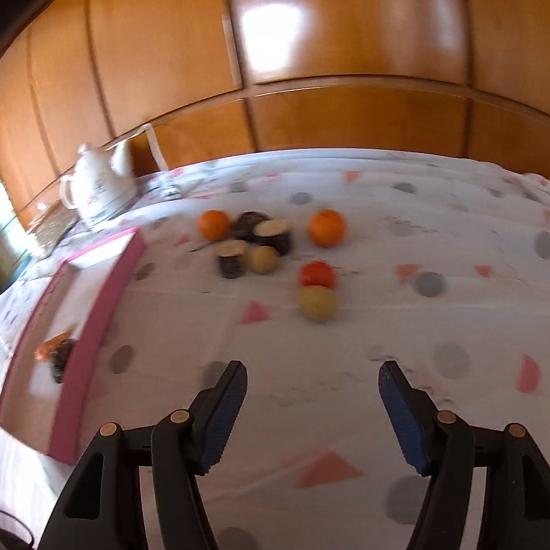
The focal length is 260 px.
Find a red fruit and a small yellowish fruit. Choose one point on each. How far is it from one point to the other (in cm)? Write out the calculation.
Red fruit: pixel (317, 274), depth ≈ 20.7 cm
Small yellowish fruit: pixel (262, 259), depth ≈ 23.4 cm
Offset in the image plane ≈ 5.2 cm
Depth offset = 23.4 - 20.7 = 2.7 cm
Total distance = √(offset in the image plane² + depth offset²) = √(5.2² + 2.7²) = 5.9 cm
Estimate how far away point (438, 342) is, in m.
0.173
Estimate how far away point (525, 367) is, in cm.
14.3
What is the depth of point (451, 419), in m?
0.072
